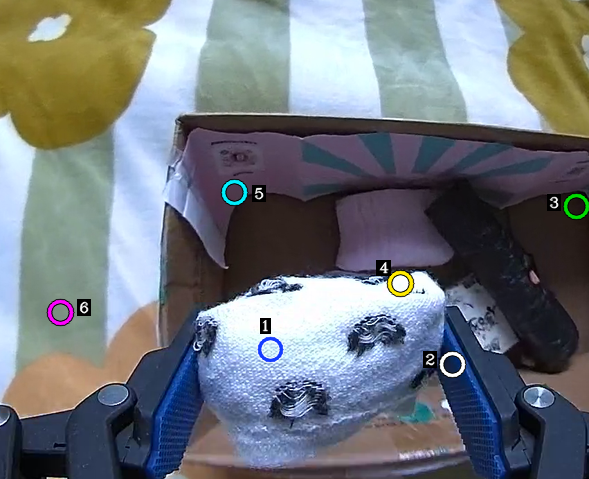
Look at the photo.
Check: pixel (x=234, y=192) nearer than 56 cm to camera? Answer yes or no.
Yes

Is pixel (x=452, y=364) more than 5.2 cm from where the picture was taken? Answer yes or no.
Yes

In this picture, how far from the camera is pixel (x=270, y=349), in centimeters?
The depth is 9.7 cm.

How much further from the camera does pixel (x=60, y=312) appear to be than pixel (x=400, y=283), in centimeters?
My estimate is 16.9 cm.

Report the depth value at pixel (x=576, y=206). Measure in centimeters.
The depth is 30.4 cm.

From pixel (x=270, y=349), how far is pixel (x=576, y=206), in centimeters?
About 32.4 cm, straight-line.

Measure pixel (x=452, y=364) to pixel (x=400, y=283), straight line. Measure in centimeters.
2.5 cm or so.

